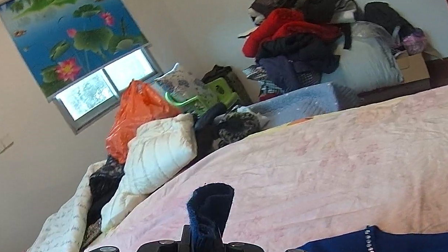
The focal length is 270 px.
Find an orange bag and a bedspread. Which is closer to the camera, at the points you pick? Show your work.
Orange bag: at (142, 104), depth ≈ 126.4 cm
Bedspread: at (403, 165), depth ≈ 36.5 cm
Depths: 36.5 < 126.4
Closer to the camera: bedspread
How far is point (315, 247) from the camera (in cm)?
34.2
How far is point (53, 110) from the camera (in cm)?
206.2
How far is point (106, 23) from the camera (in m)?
2.347
